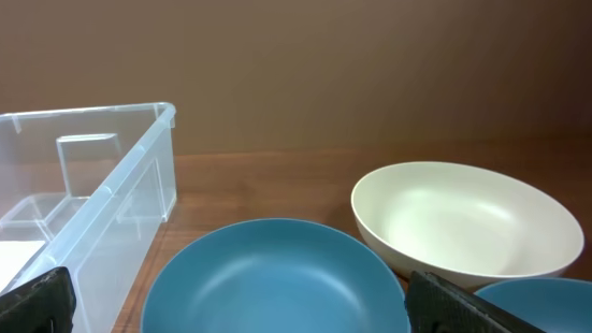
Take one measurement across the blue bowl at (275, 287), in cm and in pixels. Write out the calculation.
Physical size ≈ 20.1 cm
Opposite edges: (153, 285), (400, 285)
Size in the image = 400 − 153 = 247 px
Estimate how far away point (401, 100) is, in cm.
58.4
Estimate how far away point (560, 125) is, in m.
0.590
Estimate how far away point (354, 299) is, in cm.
30.9
